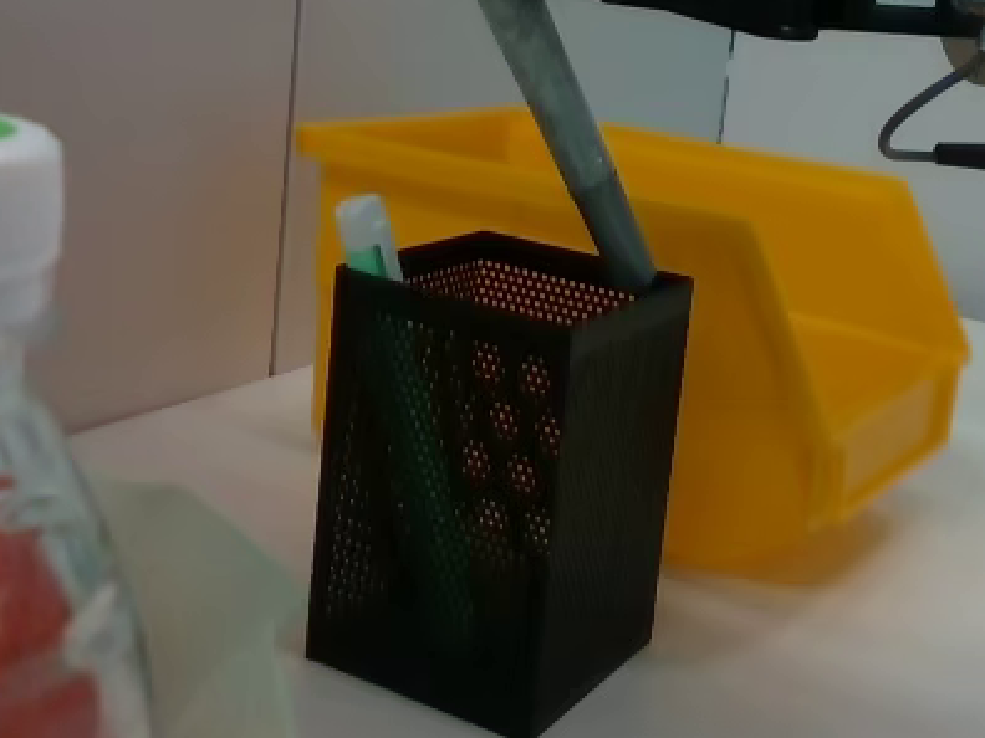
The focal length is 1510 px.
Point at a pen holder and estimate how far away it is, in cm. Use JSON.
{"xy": [506, 386], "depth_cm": 37.4}
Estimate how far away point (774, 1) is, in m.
0.349
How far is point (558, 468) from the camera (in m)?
0.371
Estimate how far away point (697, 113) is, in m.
0.958
